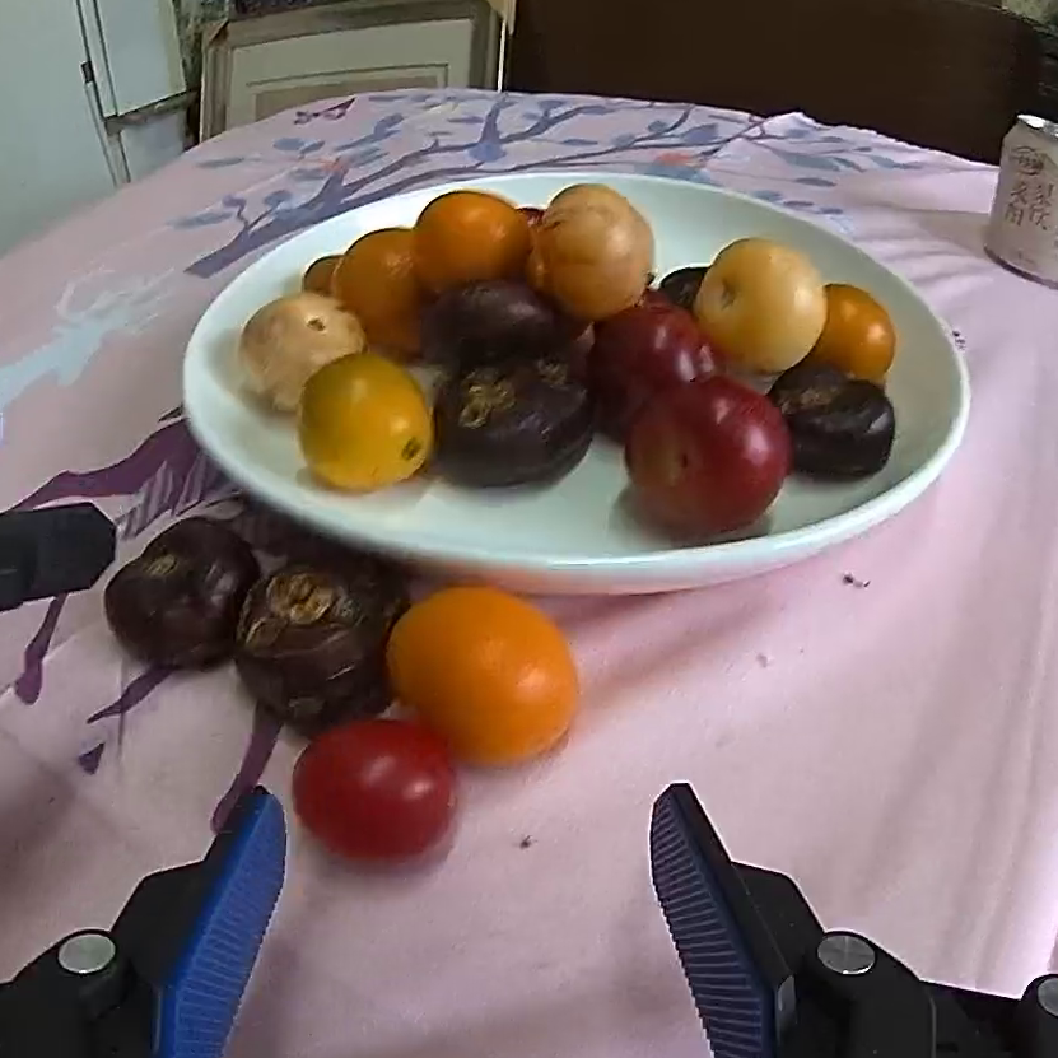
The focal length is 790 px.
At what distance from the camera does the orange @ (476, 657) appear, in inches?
6.0

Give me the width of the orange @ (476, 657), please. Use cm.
3.9

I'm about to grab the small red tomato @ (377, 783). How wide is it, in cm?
3.1

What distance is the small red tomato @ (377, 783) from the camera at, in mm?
139

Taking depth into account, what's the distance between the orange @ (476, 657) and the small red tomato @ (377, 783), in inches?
1.2

